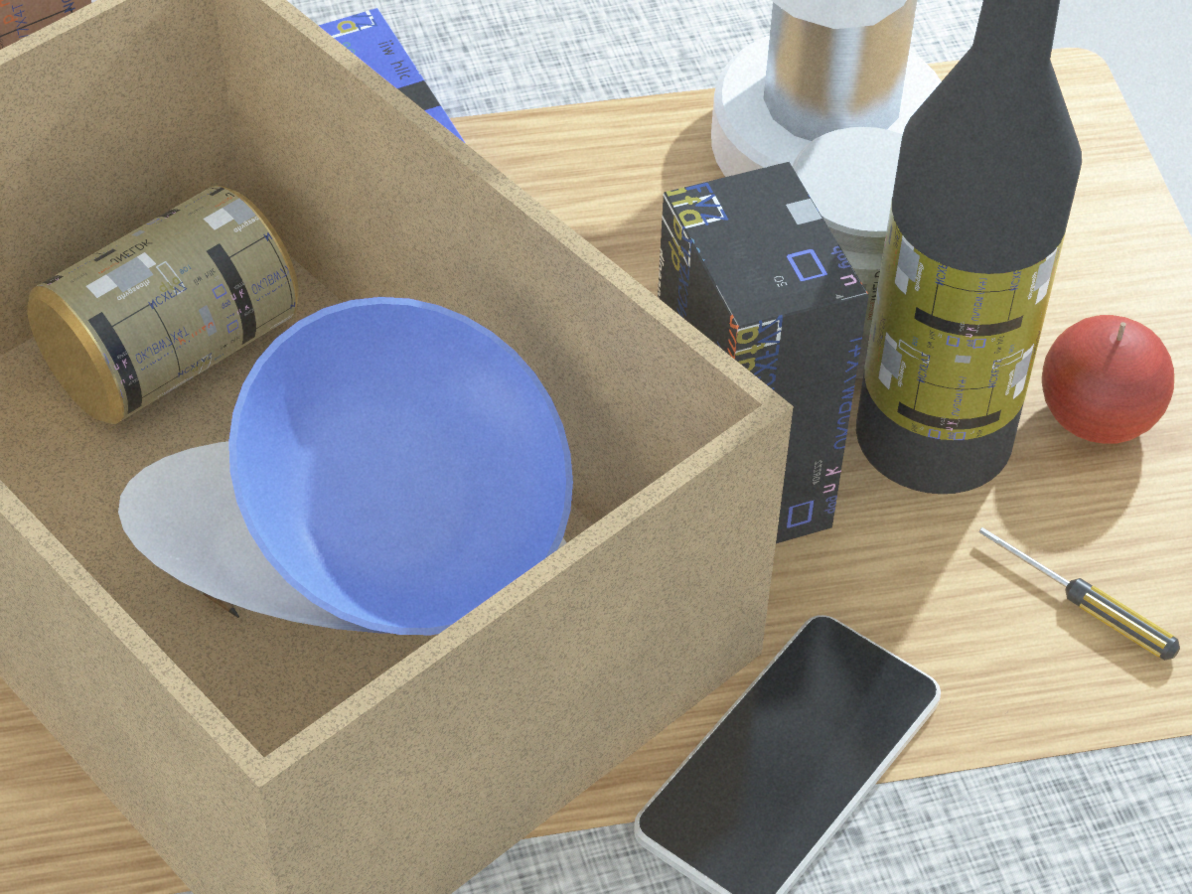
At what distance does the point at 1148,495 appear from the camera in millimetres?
1111

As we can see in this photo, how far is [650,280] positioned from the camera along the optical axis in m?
1.194

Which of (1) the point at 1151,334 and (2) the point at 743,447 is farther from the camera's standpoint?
(1) the point at 1151,334

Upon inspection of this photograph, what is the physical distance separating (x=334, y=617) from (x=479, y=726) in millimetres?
98

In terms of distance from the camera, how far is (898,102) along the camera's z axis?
1212 millimetres

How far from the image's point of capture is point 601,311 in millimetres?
977

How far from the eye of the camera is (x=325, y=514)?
3.182 ft

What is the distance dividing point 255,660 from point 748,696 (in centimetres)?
21.8

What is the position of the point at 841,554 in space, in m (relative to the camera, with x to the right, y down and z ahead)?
(0.114, 0.050, 1.085)

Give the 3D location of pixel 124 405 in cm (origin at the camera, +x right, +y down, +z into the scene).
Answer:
(-21.9, -1.9, 108.8)

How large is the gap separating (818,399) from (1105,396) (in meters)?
0.160

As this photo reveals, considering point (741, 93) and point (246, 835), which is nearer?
point (246, 835)

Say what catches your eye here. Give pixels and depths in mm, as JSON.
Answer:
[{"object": "can", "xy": [163, 303], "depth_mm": 1085}, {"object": "phone", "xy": [787, 762], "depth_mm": 1003}]

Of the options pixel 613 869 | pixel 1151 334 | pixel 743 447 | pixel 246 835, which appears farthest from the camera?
pixel 1151 334

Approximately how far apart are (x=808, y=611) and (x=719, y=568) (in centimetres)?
11.5

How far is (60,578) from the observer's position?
0.862 metres

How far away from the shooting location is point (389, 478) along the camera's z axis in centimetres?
98.5

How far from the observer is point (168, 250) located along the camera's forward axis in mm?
1095
